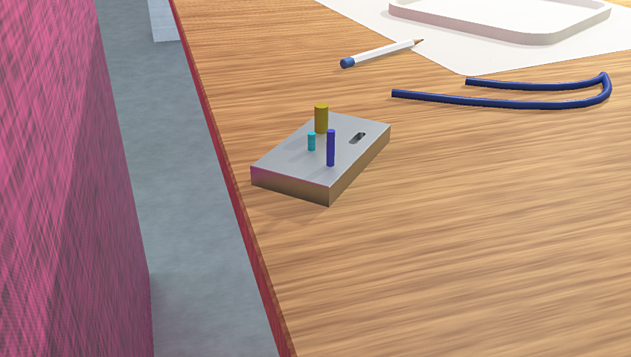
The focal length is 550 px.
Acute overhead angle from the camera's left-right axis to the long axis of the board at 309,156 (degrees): 62°
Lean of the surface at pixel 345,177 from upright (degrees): 1°
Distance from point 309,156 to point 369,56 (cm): 22 cm
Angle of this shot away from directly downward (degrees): 59°
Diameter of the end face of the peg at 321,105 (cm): 1 cm
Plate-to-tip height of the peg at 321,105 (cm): 2 cm
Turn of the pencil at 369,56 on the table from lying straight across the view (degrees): 42°
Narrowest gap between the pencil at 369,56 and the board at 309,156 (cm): 12 cm
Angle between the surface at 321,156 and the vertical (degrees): 90°
